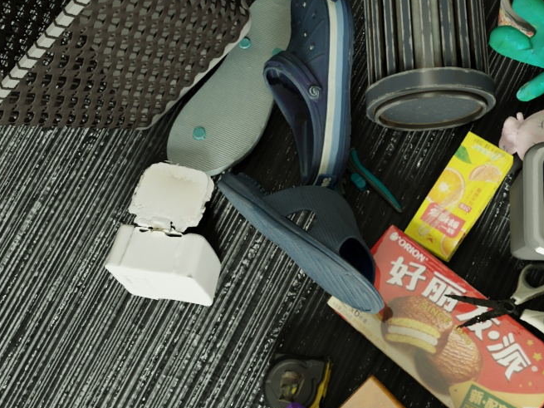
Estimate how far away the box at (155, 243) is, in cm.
85.8
